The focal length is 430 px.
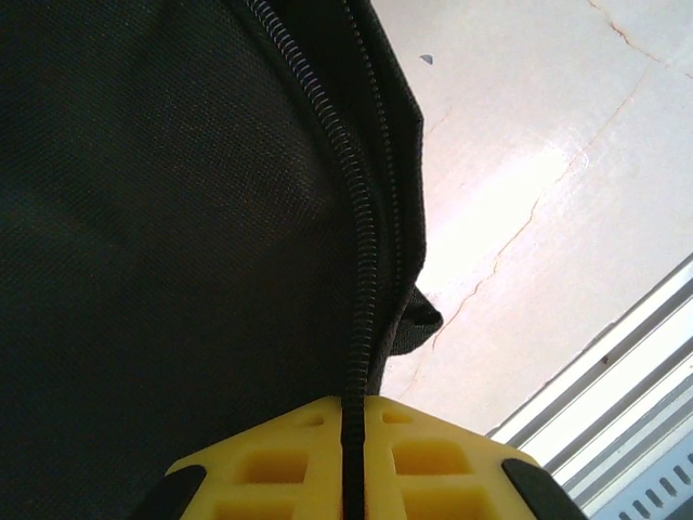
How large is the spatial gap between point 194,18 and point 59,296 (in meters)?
0.08

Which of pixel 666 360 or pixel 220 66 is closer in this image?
pixel 220 66

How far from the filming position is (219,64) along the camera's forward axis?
0.10 m

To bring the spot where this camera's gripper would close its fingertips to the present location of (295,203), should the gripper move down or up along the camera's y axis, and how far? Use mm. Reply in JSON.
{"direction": "up", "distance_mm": 48}

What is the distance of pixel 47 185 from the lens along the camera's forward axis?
0.11 m

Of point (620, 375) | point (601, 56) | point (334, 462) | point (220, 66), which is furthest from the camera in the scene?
point (620, 375)

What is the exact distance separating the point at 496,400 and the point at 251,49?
8.16 inches

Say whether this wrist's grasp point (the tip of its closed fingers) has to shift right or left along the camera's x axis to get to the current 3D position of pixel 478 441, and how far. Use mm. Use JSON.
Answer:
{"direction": "right", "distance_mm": 20}

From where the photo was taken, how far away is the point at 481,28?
18.7 centimetres

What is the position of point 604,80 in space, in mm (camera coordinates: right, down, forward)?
(122, -84, 200)

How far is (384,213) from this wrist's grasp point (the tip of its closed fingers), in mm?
46

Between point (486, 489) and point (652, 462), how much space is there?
0.27 metres

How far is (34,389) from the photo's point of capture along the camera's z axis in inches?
4.41

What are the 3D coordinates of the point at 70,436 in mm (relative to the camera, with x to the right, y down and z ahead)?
(-75, 48, 114)

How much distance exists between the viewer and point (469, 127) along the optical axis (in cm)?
19.6

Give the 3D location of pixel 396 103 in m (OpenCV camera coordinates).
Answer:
(0.011, -0.035, 0.097)

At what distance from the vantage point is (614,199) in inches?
8.39

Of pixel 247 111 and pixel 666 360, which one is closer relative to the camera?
pixel 247 111

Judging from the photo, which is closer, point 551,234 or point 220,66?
point 220,66

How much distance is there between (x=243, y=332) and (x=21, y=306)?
57 mm

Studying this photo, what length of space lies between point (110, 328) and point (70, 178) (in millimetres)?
41

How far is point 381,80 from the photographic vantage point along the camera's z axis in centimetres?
9.6

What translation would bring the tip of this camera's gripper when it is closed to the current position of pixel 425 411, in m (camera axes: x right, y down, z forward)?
(0.039, 0.047, 0.132)

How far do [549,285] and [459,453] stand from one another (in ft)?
0.57

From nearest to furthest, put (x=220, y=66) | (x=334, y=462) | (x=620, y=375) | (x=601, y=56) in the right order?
(x=334, y=462), (x=220, y=66), (x=601, y=56), (x=620, y=375)

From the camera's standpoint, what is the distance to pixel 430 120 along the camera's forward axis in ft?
0.63

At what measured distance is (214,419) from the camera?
0.12 metres
